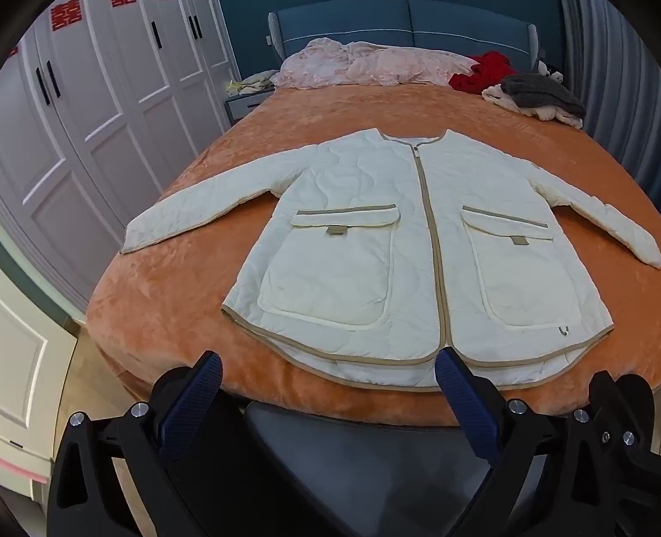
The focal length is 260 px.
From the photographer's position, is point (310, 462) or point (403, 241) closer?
point (310, 462)

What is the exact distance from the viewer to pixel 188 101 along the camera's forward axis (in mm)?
1297

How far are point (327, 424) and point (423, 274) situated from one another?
0.214 m

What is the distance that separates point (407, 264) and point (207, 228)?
1.236ft

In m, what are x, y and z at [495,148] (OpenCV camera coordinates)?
(0.407, -0.302, 0.514)

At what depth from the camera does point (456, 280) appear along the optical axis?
0.301 metres

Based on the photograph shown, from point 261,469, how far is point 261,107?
4.433ft

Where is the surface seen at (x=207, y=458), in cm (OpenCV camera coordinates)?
(-13.6, 20.6, 21.1)

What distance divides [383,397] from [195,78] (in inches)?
80.13

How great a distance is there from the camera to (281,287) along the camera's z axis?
0.319m

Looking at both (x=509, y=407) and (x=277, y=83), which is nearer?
(x=509, y=407)

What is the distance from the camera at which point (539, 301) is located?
254 mm

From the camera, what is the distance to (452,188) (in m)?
0.430

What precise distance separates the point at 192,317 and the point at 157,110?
4.773 ft

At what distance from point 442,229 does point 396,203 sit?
3.69 inches

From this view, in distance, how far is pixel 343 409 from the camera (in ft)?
0.853

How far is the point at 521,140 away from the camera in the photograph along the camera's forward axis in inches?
23.97

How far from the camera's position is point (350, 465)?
227 millimetres

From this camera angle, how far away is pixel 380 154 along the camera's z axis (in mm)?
534

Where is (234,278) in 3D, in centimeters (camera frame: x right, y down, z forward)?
(-14.4, 1.4, 37.9)

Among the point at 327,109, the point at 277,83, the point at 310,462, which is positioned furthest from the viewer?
the point at 277,83

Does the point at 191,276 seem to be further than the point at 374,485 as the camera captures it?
Yes

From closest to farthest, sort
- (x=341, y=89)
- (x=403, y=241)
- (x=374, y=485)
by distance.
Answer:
1. (x=374, y=485)
2. (x=403, y=241)
3. (x=341, y=89)
